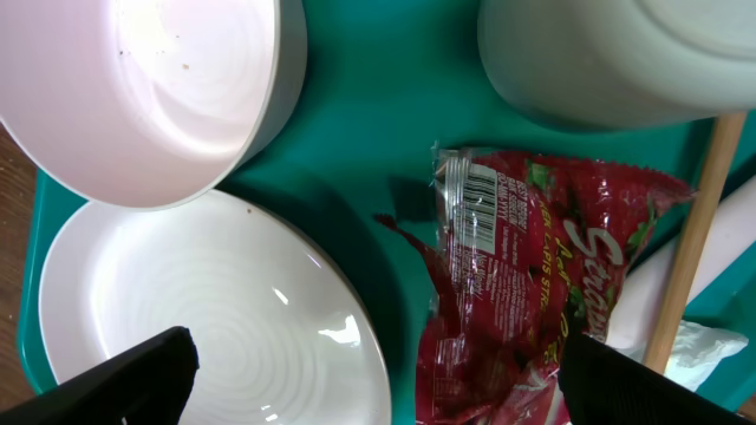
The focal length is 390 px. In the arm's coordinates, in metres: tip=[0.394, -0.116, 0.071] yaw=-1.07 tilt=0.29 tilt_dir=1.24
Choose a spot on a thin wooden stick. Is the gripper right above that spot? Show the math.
Thin wooden stick: pixel (728, 128)
Spot straight below the gripper: (411, 253)
Gap right in the image ≈ 0.098 m
Gap up in the image ≈ 0.055 m
Image right, in the arm's axes = (cos(yaw), sin(yaw)) = (cos(-1.07), sin(-1.07)) = (0.480, -0.877)
Image up, in the arm's axes = (-sin(yaw), cos(yaw)) = (0.877, 0.480)
Move = gap right * image right + gap up * image up = 0.098 * (0.480, -0.877) + 0.055 * (0.877, 0.480) = (0.095, -0.060) m
Target = tip + move = (0.394, -0.116) + (0.095, -0.060) = (0.489, -0.176) m
Length of the move = sqrt(0.095^2 + (-0.060)^2) = 0.112 m
Lined up (within 0.02 m)? 0.112 >= 0.02, so no
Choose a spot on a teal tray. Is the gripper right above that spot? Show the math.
Teal tray: pixel (399, 96)
Spot straight below the gripper: (411, 253)
Gap right in the image ≈ -0.006 m
Gap up in the image ≈ 0.065 m
Image right, in the arm's axes = (cos(yaw), sin(yaw)) = (cos(-1.07), sin(-1.07)) = (0.480, -0.877)
Image up, in the arm's axes = (-sin(yaw), cos(yaw)) = (0.877, 0.480)
Move = gap right * image right + gap up * image up = -0.006 * (0.480, -0.877) + 0.065 * (0.877, 0.480) = (0.054, 0.036) m
Target = tip + move = (0.394, -0.116) + (0.054, 0.036) = (0.448, -0.080) m
Length of the move = sqrt(0.054^2 + 0.036^2) = 0.065 m
Lined up (within 0.02 m)? 0.065 >= 0.02, so no
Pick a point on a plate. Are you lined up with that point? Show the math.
Plate: pixel (201, 266)
Spot straight below the gripper: (411, 253)
Gap right in the image ≈ -0.103 m
Gap up in the image ≈ -0.015 m
Image right, in the arm's axes = (cos(yaw), sin(yaw)) = (cos(-1.07), sin(-1.07)) = (0.480, -0.877)
Image up, in the arm's axes = (-sin(yaw), cos(yaw)) = (0.877, 0.480)
Move = gap right * image right + gap up * image up = -0.103 * (0.480, -0.877) + (-0.015) * (0.877, 0.480) = (-0.063, 0.083) m
Target = tip + move = (0.394, -0.116) + (-0.063, 0.083) = (0.331, -0.033) m
Length of the move = sqrt((-0.063)^2 + 0.083^2) = 0.104 m
Lined up (within 0.02 m)? 0.104 >= 0.02, so no
